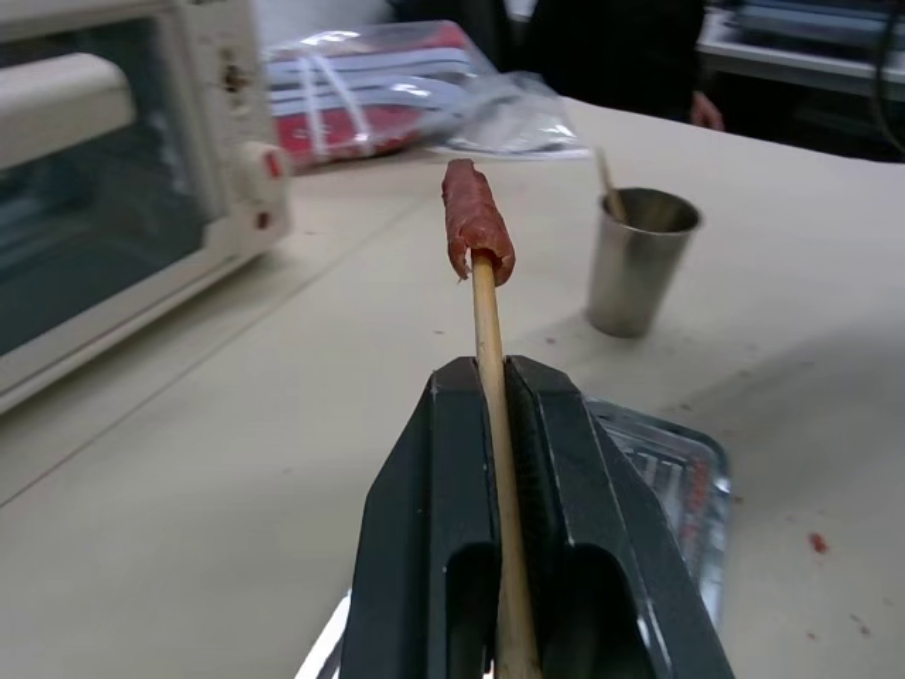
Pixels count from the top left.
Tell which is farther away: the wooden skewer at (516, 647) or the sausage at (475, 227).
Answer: the sausage
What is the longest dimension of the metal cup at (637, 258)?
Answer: around 9.6 centimetres
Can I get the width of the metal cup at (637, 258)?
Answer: around 4.9 centimetres
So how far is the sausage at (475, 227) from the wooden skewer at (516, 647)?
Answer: around 8.7 centimetres
